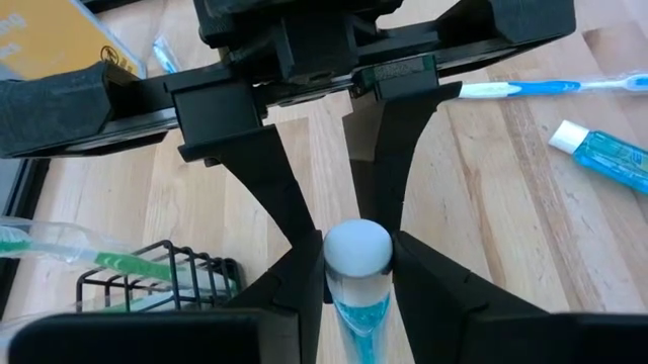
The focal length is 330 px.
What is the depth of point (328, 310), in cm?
27.5
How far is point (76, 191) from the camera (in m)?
0.389
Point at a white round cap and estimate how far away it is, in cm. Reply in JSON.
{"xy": [358, 239], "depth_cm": 10.2}
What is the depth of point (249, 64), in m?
0.102
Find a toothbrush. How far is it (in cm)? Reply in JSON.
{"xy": [491, 90], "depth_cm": 30.7}
